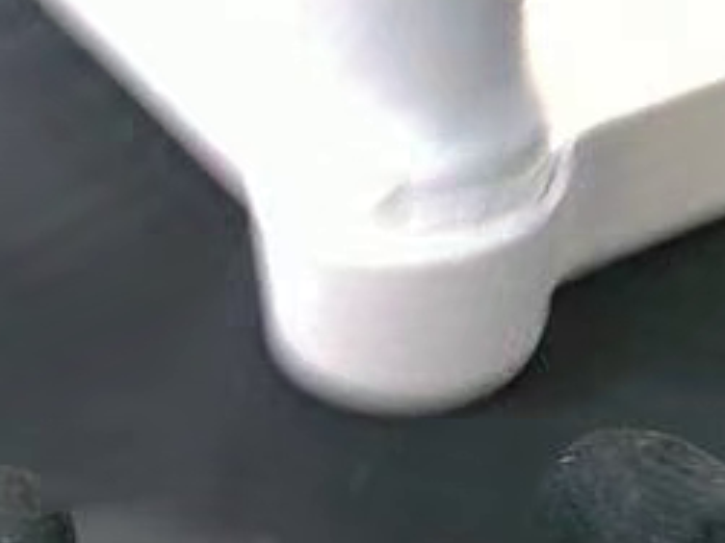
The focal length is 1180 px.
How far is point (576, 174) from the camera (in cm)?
21.9
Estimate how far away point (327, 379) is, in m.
0.22
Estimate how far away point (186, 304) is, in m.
0.25
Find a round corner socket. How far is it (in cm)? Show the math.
Location: (394, 313)
Edges: (263, 313), (564, 273)
Span in pixels = sqrt((564 - 263)^2 + (313 - 273)^2) = 304 px
True span: about 5.7 cm
Depth = focal length * true span / span in pixels = 1180 * 5.7 / 304 = 22.1 cm
